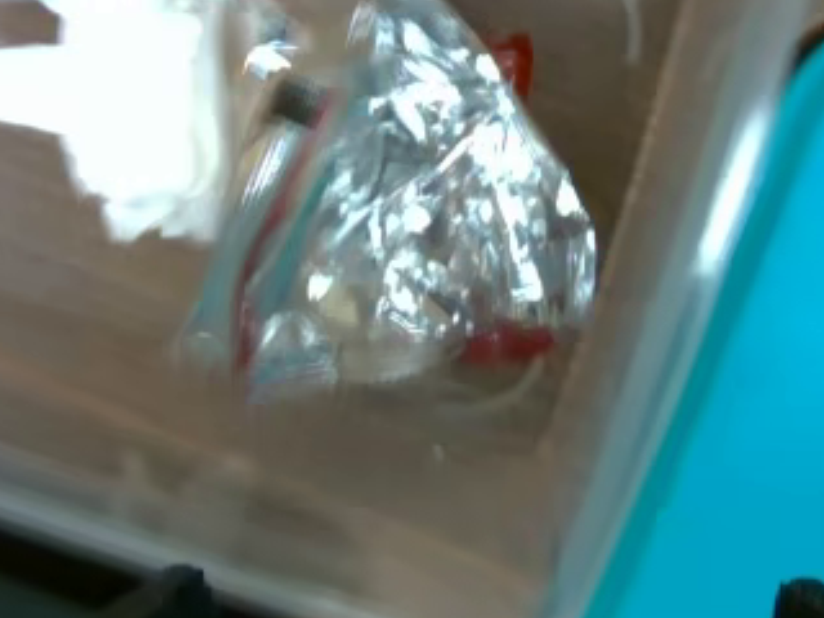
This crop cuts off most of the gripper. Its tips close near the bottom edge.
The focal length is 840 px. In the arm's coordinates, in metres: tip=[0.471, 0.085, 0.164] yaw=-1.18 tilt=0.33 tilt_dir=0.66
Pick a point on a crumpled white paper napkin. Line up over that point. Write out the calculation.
Crumpled white paper napkin: pixel (91, 68)
Where the gripper would land: (541, 354)
Gap right in the image ≈ -0.118 m
Gap up in the image ≈ 0.081 m
Image right, in the arm's axes = (cos(yaw), sin(yaw)) = (cos(-1.18), sin(-1.18)) = (0.381, -0.925)
Image up, in the arm's axes = (-sin(yaw), cos(yaw)) = (0.925, 0.381)
Move = gap right * image right + gap up * image up = -0.118 * (0.381, -0.925) + 0.081 * (0.925, 0.381) = (0.030, 0.140) m
Target = tip + move = (0.471, 0.085) + (0.030, 0.140) = (0.501, 0.225) m
Distance to move = sqrt(0.030^2 + 0.140^2) = 0.143 m
Already lined up (within 0.02 m)? 0.143 >= 0.02, so no
